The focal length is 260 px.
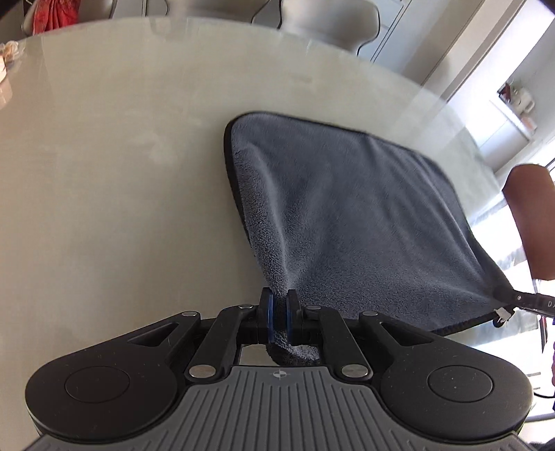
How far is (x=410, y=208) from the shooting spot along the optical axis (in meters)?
0.277

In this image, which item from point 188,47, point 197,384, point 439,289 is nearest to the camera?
point 197,384

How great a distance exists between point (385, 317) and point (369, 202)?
188mm

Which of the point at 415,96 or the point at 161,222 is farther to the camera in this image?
the point at 415,96

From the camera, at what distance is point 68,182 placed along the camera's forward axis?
183 mm

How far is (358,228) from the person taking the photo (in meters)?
0.227

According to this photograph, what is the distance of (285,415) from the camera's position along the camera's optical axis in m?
0.046

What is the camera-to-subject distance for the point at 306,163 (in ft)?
0.827

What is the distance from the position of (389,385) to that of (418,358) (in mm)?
15

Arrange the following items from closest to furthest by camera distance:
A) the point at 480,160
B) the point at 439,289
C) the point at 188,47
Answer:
the point at 439,289 → the point at 188,47 → the point at 480,160

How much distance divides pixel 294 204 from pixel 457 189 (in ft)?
1.063

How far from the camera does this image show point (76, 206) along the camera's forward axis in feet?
0.581

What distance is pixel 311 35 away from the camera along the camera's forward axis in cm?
88.9

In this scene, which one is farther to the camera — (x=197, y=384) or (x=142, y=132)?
(x=142, y=132)

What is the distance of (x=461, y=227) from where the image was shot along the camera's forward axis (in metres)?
0.305

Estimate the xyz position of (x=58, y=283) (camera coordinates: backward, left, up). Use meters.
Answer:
(-0.146, 0.172, -0.040)

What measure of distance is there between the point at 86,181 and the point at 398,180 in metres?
0.341

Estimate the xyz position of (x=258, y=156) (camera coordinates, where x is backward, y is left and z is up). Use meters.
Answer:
(-0.238, 0.019, 0.071)

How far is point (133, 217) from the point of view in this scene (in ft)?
0.627

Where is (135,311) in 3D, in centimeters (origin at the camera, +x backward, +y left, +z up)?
(-16.0, 10.2, -5.6)

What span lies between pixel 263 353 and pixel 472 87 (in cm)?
157.2

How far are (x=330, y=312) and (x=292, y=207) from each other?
13.3 cm

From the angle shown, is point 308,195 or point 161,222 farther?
point 308,195
